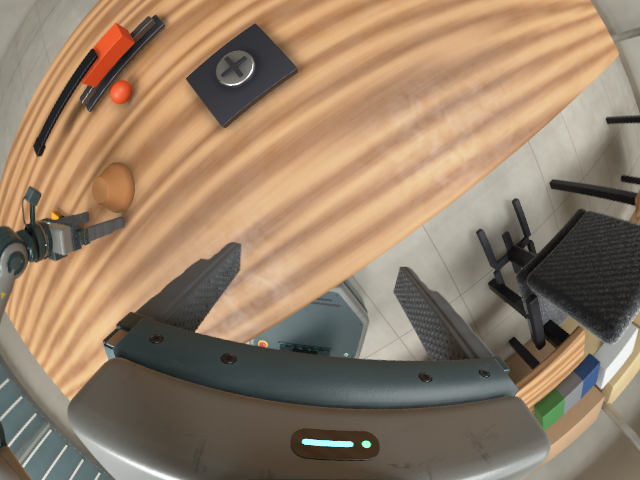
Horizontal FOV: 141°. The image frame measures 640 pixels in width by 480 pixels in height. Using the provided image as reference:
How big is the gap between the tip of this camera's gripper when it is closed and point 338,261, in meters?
0.271

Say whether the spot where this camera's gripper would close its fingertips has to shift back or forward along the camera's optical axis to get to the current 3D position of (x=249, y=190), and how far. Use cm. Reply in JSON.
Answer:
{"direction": "forward", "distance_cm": 23.5}

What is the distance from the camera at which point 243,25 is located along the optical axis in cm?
35.8

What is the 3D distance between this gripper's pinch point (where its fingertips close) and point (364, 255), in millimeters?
278

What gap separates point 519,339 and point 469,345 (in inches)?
84.32

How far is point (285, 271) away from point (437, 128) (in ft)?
1.271

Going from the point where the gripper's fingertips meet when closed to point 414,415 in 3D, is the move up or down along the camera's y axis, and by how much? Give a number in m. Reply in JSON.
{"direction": "down", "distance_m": 0.021}

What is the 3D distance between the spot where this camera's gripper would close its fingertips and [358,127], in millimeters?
306

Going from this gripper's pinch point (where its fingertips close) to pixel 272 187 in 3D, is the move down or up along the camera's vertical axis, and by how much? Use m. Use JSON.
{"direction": "up", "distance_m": 0.115}

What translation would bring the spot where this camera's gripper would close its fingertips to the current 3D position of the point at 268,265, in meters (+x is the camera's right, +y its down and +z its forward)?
(-0.096, 0.024, 0.271)

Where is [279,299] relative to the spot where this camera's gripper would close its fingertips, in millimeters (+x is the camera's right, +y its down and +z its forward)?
(-79, 93, 289)

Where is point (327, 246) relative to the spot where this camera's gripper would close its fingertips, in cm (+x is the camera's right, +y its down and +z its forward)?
(1.4, -1.2, 26.1)

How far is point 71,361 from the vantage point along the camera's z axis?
59.2 cm

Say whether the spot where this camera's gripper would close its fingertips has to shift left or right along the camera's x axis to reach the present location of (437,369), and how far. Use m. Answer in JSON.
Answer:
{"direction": "right", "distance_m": 0.038}

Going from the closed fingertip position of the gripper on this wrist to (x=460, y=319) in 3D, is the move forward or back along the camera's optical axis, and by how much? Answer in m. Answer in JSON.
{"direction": "back", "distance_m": 0.081}

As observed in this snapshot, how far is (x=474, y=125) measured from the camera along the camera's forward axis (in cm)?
40.6

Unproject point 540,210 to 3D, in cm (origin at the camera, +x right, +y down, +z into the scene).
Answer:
(140.5, -18.8, 123.8)

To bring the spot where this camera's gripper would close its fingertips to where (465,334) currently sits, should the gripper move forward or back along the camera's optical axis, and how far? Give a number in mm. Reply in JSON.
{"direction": "back", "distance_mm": 96}

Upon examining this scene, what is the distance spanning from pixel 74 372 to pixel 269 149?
3.739ft

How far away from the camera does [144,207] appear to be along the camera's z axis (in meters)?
0.449
